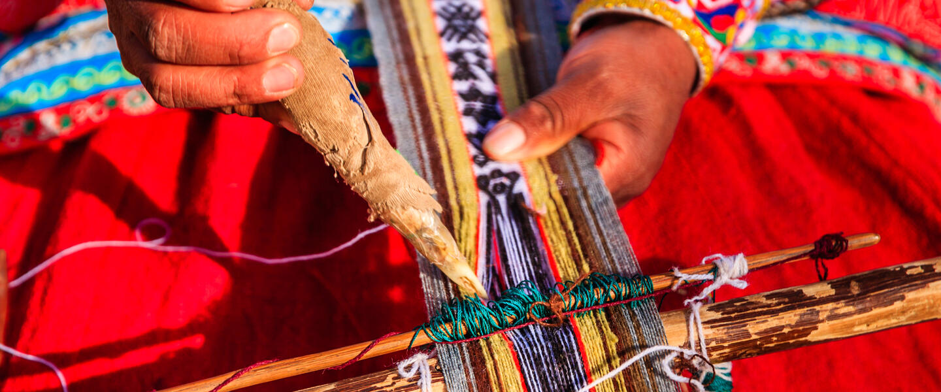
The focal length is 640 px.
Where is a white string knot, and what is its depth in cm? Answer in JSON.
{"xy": [720, 276], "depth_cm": 27.8}
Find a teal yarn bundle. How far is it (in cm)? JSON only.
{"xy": [532, 306], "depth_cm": 27.0}
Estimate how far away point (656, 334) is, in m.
0.267
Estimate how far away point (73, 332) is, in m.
0.332
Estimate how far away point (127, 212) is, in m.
0.377
